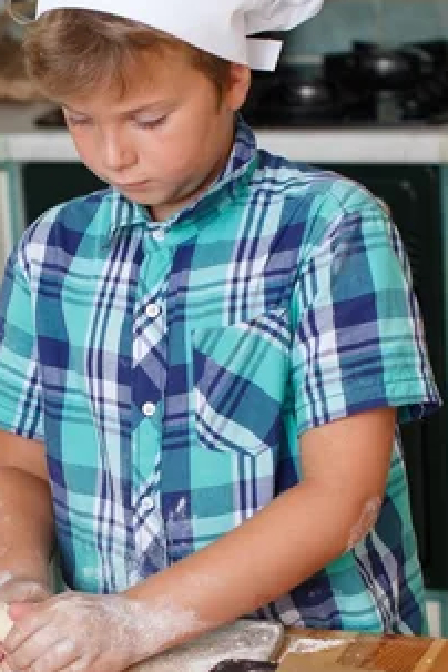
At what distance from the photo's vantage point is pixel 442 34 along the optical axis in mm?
3302

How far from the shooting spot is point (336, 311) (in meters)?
1.54

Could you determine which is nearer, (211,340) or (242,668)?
(242,668)

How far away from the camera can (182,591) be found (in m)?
1.45

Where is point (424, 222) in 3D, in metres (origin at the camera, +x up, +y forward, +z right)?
(0.16, 2.73, 0.28)

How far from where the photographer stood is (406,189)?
273cm

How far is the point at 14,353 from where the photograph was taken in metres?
1.71

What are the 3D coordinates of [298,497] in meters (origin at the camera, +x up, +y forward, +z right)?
(-0.13, 1.52, 0.06)

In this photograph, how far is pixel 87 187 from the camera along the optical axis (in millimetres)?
2903

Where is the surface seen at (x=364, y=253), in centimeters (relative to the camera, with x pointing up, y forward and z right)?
(6, 155, 11)

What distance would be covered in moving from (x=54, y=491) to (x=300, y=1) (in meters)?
0.48

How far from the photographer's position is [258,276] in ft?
5.20

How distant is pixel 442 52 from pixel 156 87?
177 cm

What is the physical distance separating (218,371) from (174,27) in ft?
0.95

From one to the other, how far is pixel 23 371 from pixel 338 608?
0.34 m

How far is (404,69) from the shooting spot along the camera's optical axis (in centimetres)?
303

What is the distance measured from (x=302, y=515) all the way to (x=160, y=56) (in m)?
0.36

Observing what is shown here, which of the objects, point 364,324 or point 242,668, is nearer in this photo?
point 242,668

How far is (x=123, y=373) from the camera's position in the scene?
1.63 meters

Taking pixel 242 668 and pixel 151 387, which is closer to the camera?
pixel 242 668

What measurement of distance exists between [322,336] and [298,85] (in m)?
1.48
